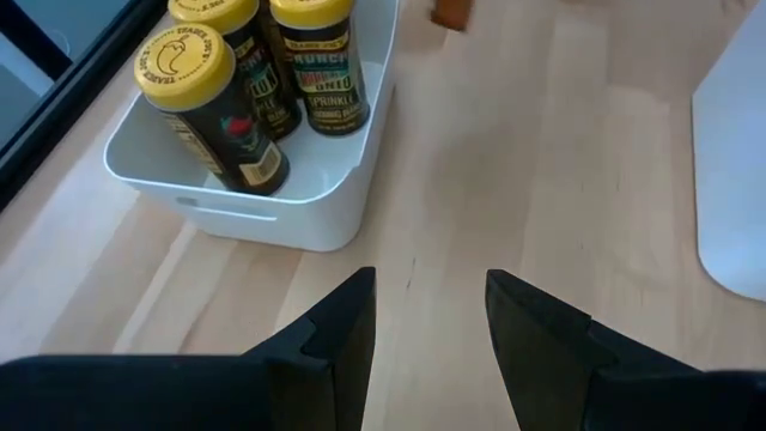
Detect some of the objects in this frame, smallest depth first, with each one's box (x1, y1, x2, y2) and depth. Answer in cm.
1. seasoning jar with yellow lid: [134, 24, 290, 195]; 18.7 cm
2. white plastic object: [104, 0, 399, 251]; 19.4 cm
3. seasoning jar with yellow lid: [270, 0, 370, 135]; 22.1 cm
4. white plastic object: [693, 1, 766, 301]; 24.6 cm
5. seasoning jar with yellow lid: [168, 0, 302, 141]; 26.1 cm

